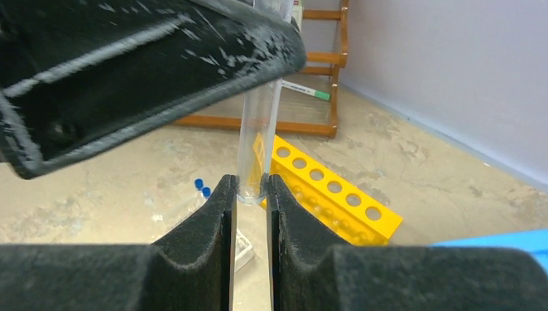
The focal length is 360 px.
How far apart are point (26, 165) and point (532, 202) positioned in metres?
0.72

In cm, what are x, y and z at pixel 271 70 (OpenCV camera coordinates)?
(-0.1, -2.3, 9.8)

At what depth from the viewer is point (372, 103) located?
74.6 centimetres

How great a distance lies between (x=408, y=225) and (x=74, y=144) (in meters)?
0.56

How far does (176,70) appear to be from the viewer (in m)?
0.10

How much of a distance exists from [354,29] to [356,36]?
0.052ft

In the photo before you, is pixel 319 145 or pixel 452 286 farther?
pixel 319 145

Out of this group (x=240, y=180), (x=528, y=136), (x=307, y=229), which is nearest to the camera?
(x=307, y=229)

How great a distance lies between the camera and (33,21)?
0.301 feet

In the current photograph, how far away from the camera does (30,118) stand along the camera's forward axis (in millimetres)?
93

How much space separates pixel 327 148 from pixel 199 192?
248 millimetres

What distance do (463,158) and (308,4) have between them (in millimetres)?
410

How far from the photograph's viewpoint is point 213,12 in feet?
0.30

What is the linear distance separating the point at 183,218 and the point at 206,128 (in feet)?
0.64

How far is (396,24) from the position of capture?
0.62 meters

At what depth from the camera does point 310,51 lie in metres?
0.65

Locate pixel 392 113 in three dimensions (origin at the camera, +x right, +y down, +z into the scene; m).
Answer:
(0.238, -0.085, 0.731)

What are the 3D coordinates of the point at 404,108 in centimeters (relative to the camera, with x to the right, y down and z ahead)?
(26.0, -9.5, 72.6)

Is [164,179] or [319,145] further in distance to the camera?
[319,145]

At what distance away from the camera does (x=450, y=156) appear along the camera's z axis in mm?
665

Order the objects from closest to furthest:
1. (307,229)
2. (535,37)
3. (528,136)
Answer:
(307,229) → (535,37) → (528,136)

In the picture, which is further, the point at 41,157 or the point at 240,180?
the point at 240,180

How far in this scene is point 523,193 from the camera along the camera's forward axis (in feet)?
2.03
